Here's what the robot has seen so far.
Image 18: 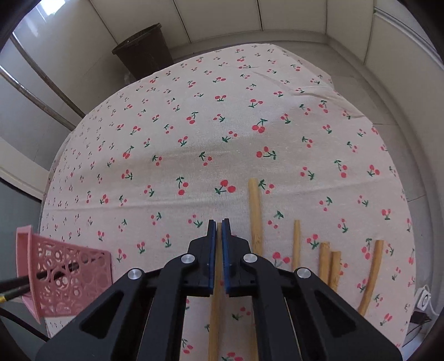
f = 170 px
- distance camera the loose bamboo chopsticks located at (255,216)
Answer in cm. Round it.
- 13 cm from the camera.
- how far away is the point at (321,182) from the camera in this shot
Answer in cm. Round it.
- Around 13 cm.
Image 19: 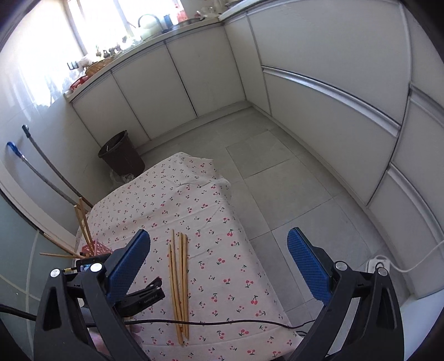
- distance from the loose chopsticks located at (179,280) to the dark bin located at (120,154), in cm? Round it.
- They're about 91 cm apart.
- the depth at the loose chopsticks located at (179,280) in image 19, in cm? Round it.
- The camera is 31 cm from the loose chopsticks located at (179,280) in image 19.
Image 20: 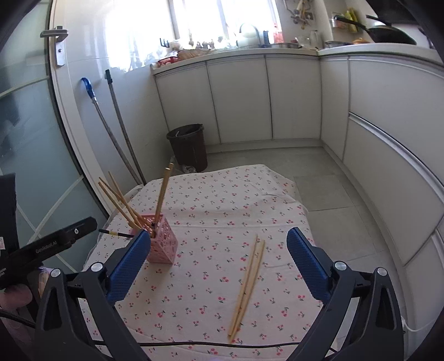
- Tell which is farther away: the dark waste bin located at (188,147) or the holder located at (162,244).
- The dark waste bin, it's more distant.
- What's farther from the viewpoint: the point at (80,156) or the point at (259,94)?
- Farther: the point at (259,94)
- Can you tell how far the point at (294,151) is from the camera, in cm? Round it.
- Maybe 121 cm.
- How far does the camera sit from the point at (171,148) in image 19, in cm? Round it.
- Roughly 122 cm from the viewpoint.
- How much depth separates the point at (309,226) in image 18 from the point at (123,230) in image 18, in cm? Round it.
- About 4 cm.
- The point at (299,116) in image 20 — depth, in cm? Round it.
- About 108 cm from the camera.
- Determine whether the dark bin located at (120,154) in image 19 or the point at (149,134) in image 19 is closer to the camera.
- Closer: the dark bin located at (120,154) in image 19
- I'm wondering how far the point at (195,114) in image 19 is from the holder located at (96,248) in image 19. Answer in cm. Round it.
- About 111 cm, straight-line.
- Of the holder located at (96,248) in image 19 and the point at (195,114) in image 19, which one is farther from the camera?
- That would be the point at (195,114) in image 19.
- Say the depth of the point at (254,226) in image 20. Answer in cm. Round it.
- I'd estimate 41 cm.
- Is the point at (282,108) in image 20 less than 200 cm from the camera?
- Yes
